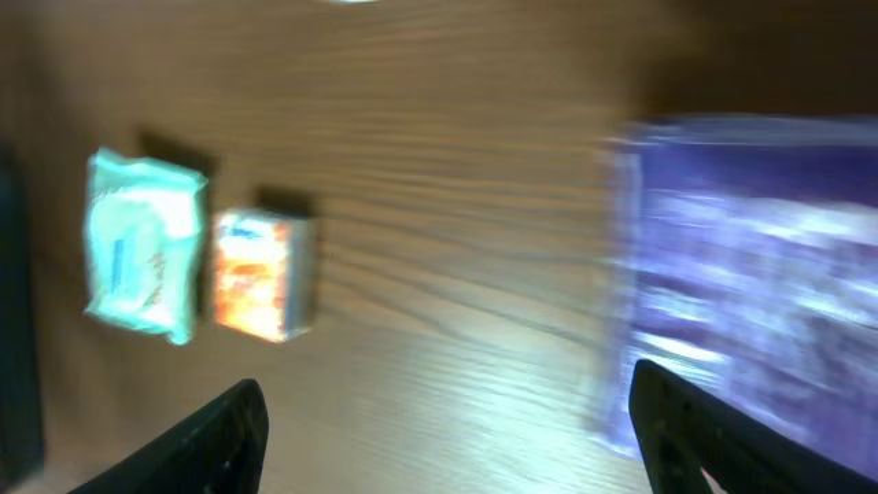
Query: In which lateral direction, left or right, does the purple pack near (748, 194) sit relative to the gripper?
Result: right
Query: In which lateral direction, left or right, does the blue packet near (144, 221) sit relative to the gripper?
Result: left
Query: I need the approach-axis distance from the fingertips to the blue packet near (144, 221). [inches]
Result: approx. 7.8 inches
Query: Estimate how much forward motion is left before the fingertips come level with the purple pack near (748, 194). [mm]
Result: approx. 109 millimetres
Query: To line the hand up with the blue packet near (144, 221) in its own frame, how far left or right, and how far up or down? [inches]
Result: left 7.6 inches / down 1.4 inches
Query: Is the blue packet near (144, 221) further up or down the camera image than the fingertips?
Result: up
